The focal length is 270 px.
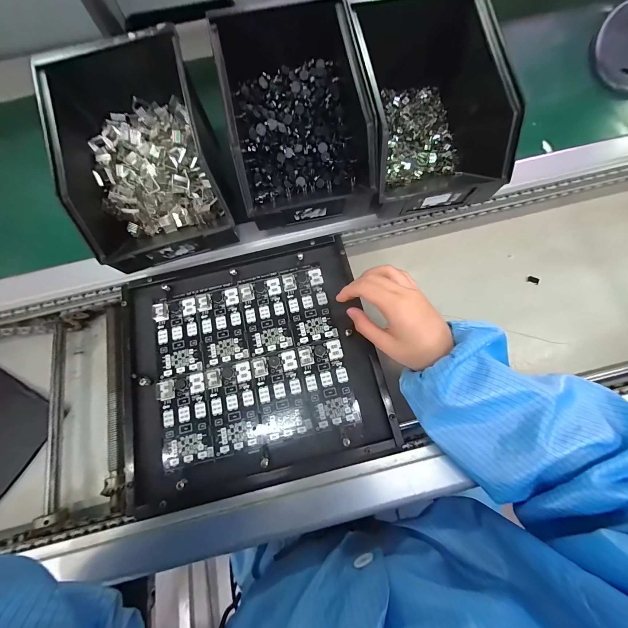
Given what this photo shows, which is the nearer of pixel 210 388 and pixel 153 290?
pixel 210 388

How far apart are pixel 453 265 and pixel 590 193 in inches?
12.26

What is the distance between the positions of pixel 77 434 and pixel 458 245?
27.57 inches

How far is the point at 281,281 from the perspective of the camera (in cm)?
35.6

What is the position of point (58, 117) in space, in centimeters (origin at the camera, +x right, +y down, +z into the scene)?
(-27.7, -21.3, 28.9)

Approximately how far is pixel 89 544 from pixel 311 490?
0.229m

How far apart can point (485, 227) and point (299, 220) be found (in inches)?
14.23

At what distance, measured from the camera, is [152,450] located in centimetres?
29.7

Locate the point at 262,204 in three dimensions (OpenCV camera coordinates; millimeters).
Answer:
(-65, -137, 335)

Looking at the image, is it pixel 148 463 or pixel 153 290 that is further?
pixel 153 290

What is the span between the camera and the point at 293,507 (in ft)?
0.897

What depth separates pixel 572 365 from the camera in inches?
15.97

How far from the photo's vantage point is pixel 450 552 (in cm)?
26.5

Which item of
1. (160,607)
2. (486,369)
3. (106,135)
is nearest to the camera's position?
(486,369)

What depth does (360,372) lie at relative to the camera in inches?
12.43

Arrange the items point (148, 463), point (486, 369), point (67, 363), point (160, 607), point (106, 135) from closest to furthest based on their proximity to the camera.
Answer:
point (486, 369) < point (148, 463) < point (106, 135) < point (67, 363) < point (160, 607)

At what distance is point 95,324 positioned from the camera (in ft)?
1.520

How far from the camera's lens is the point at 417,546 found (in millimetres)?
260

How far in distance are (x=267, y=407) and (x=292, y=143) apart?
0.341 metres

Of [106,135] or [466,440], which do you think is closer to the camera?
[466,440]

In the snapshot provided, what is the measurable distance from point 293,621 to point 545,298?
53.8 cm

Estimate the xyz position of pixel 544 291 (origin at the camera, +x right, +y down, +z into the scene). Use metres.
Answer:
(0.387, -0.038, 0.448)

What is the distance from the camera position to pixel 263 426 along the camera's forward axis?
304 mm
